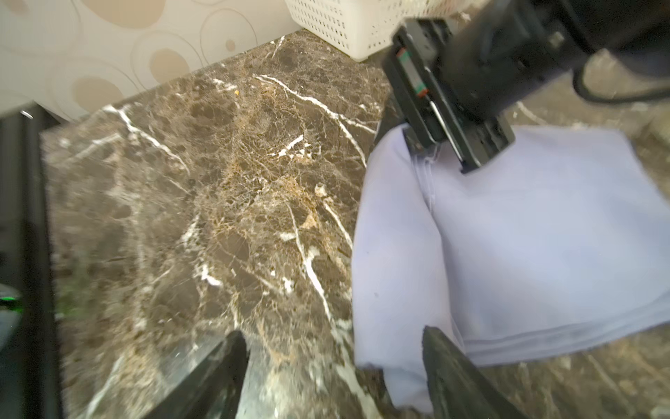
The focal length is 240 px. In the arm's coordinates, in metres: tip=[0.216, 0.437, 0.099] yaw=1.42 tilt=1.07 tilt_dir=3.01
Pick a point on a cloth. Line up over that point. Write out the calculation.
Cloth: pixel (520, 254)
Where the gripper would land: (338, 360)
Error right in the picture ≈ 0.145 m
Error up in the picture ≈ 0.068 m
Picture right, in the arm's axes = (cos(yaw), sin(yaw)) = (cos(1.42), sin(1.42)) = (0.150, 0.989)
Picture up, in the arm's axes = (-sin(yaw), cos(yaw)) = (-0.989, 0.150)
Move = error right · picture right + error up · picture up = 0.145 · (0.150, 0.989) + 0.068 · (-0.989, 0.150) = (-0.046, 0.154) m
New position = tip + move = (0.216, 0.437) + (-0.046, 0.154) = (0.170, 0.591) m
Distance to move = √((-0.046)² + 0.154²) = 0.161 m
Lined up already (within 0.02 m)? 0.161 ≥ 0.02, so no
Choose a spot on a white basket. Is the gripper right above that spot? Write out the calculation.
White basket: pixel (357, 25)
Where the gripper would land: (338, 360)
Error right in the picture ≈ 0.028 m
Error up in the picture ≈ 0.344 m
Picture right, in the arm's axes = (cos(yaw), sin(yaw)) = (cos(1.42), sin(1.42)) = (0.150, 0.989)
Picture up, in the arm's axes = (-sin(yaw), cos(yaw)) = (-0.989, 0.150)
Move = error right · picture right + error up · picture up = 0.028 · (0.150, 0.989) + 0.344 · (-0.989, 0.150) = (-0.336, 0.079) m
New position = tip + move = (0.216, 0.437) + (-0.336, 0.079) = (-0.120, 0.516) m
Distance to move = √((-0.336)² + 0.079²) = 0.345 m
Lined up (within 0.02 m)? 0.345 ≥ 0.02, so no
